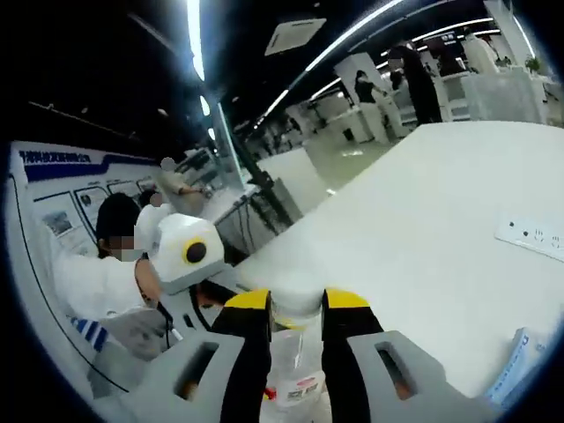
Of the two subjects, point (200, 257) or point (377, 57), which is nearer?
point (200, 257)

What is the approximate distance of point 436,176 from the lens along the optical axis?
1.099 ft

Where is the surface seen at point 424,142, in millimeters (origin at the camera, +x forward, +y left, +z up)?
(517, -474, 227)

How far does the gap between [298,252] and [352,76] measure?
5.278 metres

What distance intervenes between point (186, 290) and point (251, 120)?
515.4 cm

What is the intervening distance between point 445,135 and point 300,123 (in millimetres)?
4847

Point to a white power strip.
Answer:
(533, 236)

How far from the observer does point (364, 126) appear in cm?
341.4

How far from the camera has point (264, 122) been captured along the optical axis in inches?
185.75

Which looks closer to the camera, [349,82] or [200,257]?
[200,257]

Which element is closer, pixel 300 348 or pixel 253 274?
pixel 300 348

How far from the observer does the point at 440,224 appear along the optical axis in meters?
0.235

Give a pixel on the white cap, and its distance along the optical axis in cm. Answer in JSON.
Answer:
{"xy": [295, 305], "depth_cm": 9.4}

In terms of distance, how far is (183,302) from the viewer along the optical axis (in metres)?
0.134

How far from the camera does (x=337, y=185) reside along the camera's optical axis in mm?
2602

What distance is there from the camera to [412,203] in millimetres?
321

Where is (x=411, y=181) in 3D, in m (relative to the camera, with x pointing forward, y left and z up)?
(0.383, -0.291, 0.060)

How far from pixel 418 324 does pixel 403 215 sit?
21.7 cm

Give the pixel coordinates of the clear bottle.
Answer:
(298, 374)

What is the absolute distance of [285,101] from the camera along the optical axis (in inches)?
181.02
